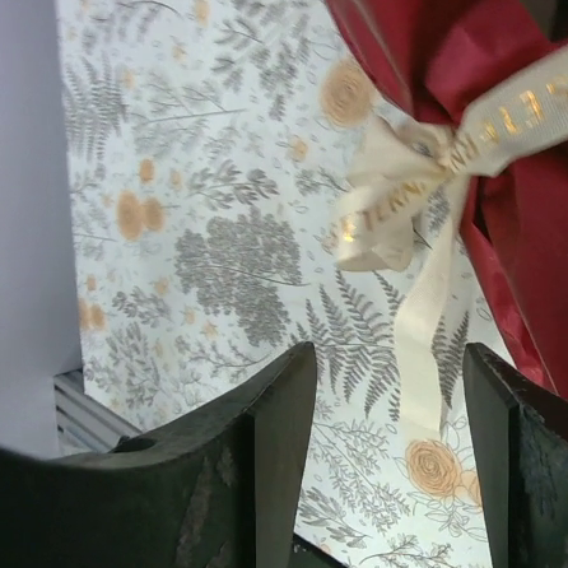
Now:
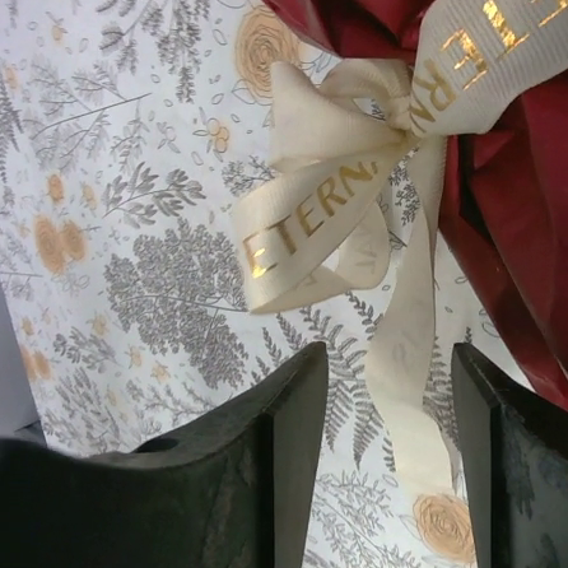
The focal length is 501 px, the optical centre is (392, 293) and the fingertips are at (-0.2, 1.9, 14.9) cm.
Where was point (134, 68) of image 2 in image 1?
[237, 88]
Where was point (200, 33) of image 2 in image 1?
[296, 73]
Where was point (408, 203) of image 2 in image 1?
[435, 216]
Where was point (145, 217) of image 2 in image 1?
[223, 202]
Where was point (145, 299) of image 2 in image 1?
[208, 268]
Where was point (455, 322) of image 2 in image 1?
[457, 306]
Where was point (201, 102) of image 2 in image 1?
[288, 122]
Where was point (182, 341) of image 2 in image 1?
[235, 306]
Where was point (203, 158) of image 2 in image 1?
[281, 163]
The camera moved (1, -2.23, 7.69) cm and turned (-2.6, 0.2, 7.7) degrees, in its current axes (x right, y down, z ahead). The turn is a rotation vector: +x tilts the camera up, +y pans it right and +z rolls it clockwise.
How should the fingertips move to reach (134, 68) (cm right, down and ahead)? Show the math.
In image 1: (237, 88)
Lens distortion: small
Without the rotation = (237, 88) rotated by (2.6, -0.2, -7.7) degrees = (204, 84)
Shift in x = 204 − 134 = 70 px
Pixels from centre = 204 − 392 = -188 px
Depth = (focal length × move right − pixels from centre × move ahead) ÷ shift = (501 × 1 − (-188) × 7.69) ÷ 70 = (501 − (-1445.72)) ÷ 70 = 1946.72 ÷ 70 = 27.8 cm
Right of the camera ≈ -14.5 cm
Down from the camera ≈ -12.7 cm
Offset = (right, down, depth) − fingertips = (-14.5, -12.7, 27.8) − (-0.2, 1.9, 14.9) = (-14.3, -14.6, 12.9) cm
Between the fingers? no
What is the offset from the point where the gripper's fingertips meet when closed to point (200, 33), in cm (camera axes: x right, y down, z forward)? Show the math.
In image 1: (296, 73)
Lens distortion: small
Without the rotation = (296, 73) rotated by (2.6, -0.2, -7.7) degrees = (261, 61)
Shift in x = 261 − 200 = 61 px
Pixels from centre = 261 − 392 = -131 px
Depth = (focal length × move right − pixels from centre × move ahead) ÷ shift = (501 × 1 − (-131) × 7.69) ÷ 61 = (501 − (-1007.39)) ÷ 61 = 1508.39 ÷ 61 = 24.7 cm
Right of the camera ≈ -9.6 cm
Down from the camera ≈ -12.9 cm
Offset = (right, down, depth) − fingertips = (-9.6, -12.9, 24.7) − (-0.2, 1.9, 14.9) = (-9.4, -14.8, 9.8) cm
Between the fingers? no
